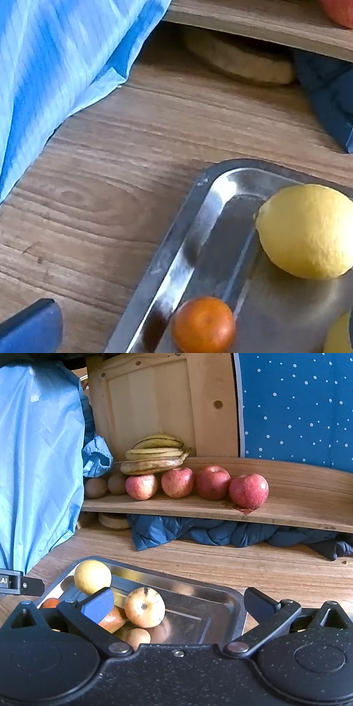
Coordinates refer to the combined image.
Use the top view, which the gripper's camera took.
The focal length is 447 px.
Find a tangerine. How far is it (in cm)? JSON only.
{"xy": [204, 326], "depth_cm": 21.0}
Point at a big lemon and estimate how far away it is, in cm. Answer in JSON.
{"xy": [311, 231], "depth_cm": 22.6}
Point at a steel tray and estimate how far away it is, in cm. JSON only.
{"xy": [202, 211], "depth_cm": 27.1}
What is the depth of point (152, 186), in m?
0.298
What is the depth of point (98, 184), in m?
0.297
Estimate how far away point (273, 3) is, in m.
0.352
